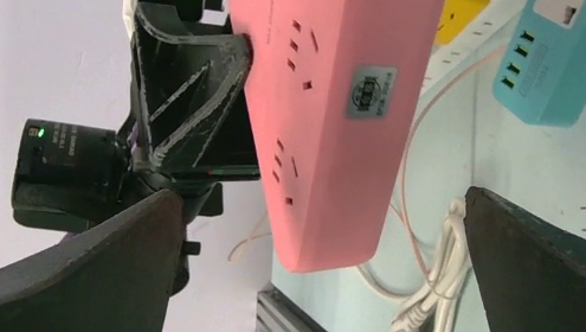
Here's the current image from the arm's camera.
The scene depth at point [89, 249] is 98 mm.
From the viewpoint of this photo, point [110, 14] is 879 mm away.
By my estimate, point [418, 168] is 472 mm from the camera.
Along the camera's viewing axis, point [535, 48] is 295 mm out.
Of point [304, 224] and point [326, 4], the camera is closer to point [326, 4].
The camera is separated from point [374, 323] by 542 mm.
Point [304, 224] and point [110, 14] sit about 829 mm from each other.
